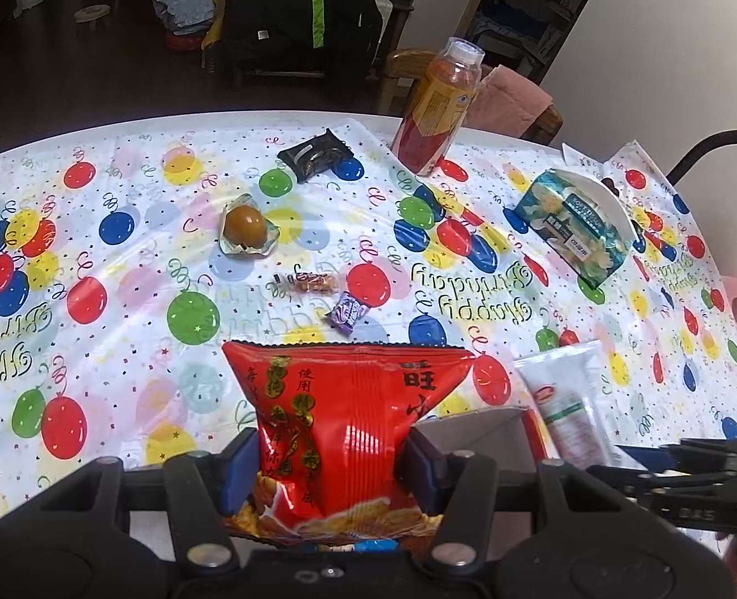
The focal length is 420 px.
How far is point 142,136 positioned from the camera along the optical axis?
436mm

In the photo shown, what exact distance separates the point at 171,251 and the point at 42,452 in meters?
0.215

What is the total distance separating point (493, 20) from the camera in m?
2.807

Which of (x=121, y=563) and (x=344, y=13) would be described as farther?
(x=344, y=13)

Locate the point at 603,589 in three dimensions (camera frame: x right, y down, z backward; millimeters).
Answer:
(37, 42, -43)

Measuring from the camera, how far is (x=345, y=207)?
0.449 meters

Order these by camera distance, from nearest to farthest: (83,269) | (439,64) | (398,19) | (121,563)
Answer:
(121,563) < (83,269) < (439,64) < (398,19)

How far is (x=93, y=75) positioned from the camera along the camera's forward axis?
5.327 feet

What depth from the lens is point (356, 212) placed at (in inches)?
17.67

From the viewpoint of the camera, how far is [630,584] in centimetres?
4.3

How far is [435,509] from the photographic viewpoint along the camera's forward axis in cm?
10.1

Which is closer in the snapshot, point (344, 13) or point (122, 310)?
point (122, 310)

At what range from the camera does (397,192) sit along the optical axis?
1.615 ft

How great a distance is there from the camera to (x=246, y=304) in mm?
351

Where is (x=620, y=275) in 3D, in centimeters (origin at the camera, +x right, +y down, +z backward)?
(38.2, -4.5, -54.5)

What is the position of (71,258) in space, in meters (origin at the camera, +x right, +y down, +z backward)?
(-0.280, -0.047, -0.321)

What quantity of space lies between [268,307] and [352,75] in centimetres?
174.9

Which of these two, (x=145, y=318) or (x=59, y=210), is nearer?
(x=145, y=318)

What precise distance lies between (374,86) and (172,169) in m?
1.860

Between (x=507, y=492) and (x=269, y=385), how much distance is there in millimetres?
88

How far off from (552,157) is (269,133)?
0.498 meters

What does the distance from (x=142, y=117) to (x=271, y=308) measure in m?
1.664

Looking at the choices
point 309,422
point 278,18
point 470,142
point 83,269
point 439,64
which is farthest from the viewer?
point 278,18
